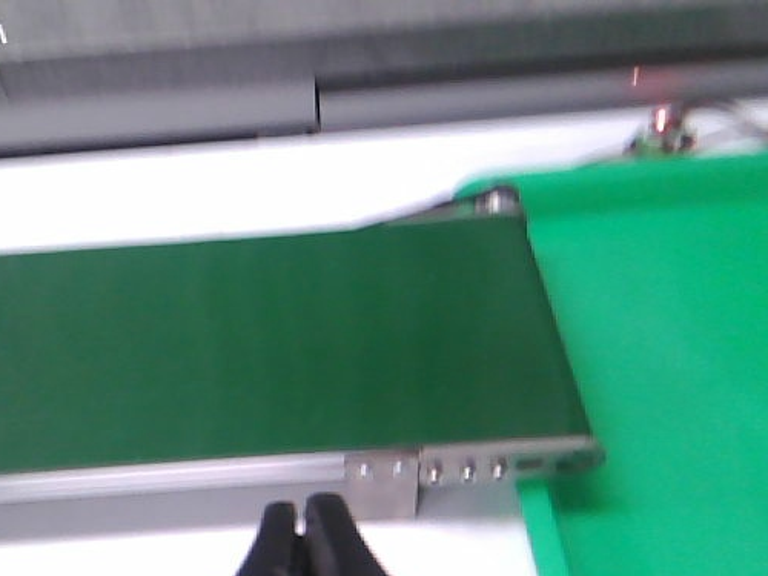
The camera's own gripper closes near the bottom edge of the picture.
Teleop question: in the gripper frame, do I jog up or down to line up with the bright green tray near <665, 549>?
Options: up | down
down
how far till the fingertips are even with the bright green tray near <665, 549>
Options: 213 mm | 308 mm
213 mm
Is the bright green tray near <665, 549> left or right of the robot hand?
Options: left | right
right
